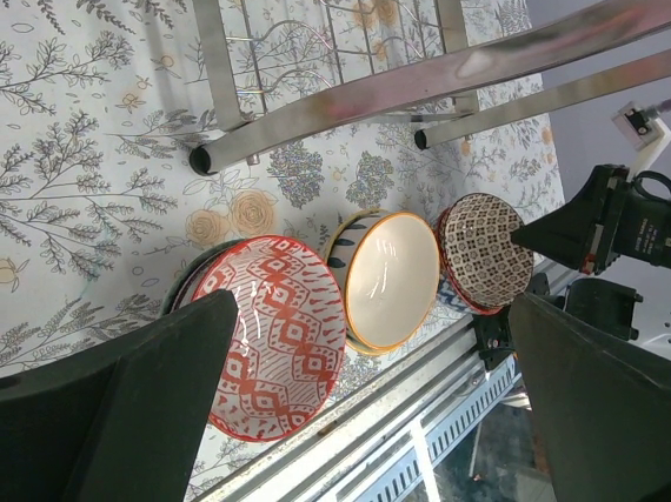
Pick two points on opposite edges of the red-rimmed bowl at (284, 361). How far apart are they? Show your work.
Physical size ~ 11.8 cm
Edges: (258, 238), (287, 435)
Apparent size = sqrt((287 - 258)**2 + (435 - 238)**2) = 199 px
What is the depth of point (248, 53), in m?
0.376
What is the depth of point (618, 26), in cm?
18.9
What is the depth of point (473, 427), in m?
0.553
